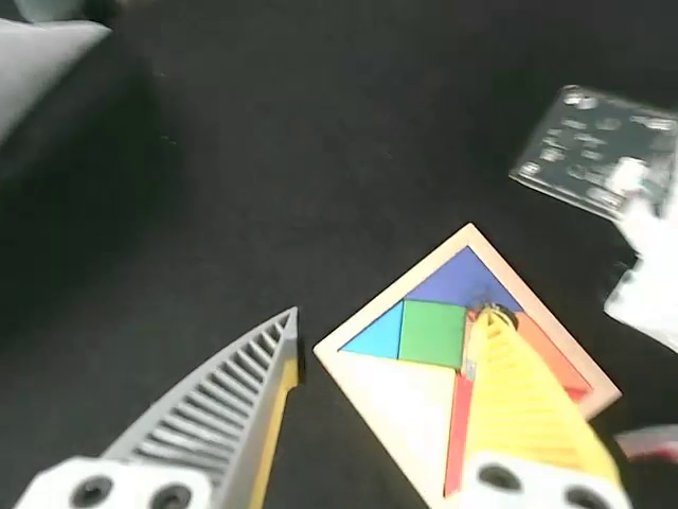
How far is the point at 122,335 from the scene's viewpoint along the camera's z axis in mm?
330

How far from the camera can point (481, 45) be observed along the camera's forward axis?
29.1 cm

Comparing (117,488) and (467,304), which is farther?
(467,304)

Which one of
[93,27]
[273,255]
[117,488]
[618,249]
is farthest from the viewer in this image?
[93,27]

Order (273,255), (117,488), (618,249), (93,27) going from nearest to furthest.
(117,488), (618,249), (273,255), (93,27)

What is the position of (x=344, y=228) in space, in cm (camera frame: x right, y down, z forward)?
(1.1, -1.3, 30.2)

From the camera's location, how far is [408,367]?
0.937 feet

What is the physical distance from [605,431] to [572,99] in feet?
0.609

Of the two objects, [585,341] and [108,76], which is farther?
[108,76]

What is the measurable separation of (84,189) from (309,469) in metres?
0.245

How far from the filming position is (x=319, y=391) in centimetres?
29.8

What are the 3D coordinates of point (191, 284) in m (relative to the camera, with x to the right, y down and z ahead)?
(-0.091, 0.024, 0.323)

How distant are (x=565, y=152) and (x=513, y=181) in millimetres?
32

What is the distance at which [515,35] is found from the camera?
0.287m

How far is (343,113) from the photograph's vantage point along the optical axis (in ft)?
1.008

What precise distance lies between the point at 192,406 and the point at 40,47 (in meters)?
0.344

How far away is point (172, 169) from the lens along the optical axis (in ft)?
1.088

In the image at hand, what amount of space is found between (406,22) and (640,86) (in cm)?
13.9

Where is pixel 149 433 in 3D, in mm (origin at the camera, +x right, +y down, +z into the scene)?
(-31, 32, 85)

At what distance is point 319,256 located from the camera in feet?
1.000

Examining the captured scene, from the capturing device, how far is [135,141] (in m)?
0.339

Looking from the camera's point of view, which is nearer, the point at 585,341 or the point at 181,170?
the point at 585,341

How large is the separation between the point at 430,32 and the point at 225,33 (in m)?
0.137
